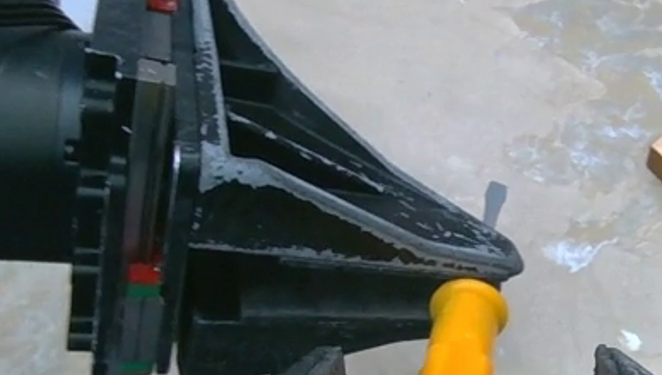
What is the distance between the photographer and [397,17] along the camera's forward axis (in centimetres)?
41.2

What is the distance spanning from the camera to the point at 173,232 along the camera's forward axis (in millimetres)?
156

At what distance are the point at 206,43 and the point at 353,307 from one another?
0.074 meters

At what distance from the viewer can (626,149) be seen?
0.338 metres

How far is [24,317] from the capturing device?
1.284 feet

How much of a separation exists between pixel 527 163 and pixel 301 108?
0.176 meters

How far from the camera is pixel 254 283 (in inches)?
7.05

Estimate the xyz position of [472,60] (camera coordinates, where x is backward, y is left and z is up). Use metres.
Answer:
(-0.386, -0.074, 0.066)

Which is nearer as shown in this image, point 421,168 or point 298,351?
point 298,351

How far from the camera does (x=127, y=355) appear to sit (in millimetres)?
172

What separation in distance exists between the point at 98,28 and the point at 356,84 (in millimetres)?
235

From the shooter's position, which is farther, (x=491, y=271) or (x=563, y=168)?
(x=563, y=168)

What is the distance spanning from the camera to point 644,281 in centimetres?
30.8

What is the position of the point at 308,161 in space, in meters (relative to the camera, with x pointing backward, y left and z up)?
(-0.183, 0.005, 0.006)

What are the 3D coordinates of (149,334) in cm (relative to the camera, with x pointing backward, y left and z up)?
(-17.0, 3.9, -3.2)

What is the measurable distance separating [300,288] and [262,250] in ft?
0.071

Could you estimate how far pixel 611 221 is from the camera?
12.78 inches

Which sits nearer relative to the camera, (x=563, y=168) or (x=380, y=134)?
(x=563, y=168)

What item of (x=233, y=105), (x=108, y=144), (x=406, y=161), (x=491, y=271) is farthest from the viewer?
(x=406, y=161)

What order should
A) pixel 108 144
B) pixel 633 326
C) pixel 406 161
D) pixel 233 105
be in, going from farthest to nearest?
1. pixel 406 161
2. pixel 633 326
3. pixel 233 105
4. pixel 108 144

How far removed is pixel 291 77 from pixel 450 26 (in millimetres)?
213

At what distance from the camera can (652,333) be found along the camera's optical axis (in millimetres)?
296
